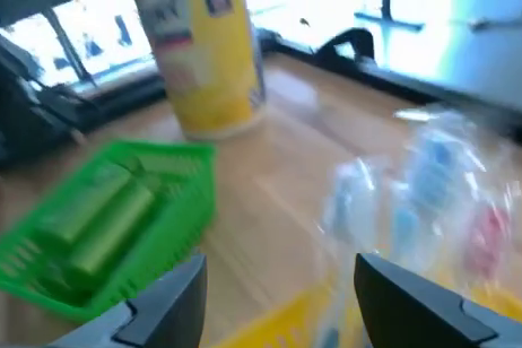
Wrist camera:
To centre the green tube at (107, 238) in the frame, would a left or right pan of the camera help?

left

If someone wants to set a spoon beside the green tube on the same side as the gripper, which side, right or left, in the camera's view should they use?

right

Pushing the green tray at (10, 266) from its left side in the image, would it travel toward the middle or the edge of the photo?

the middle

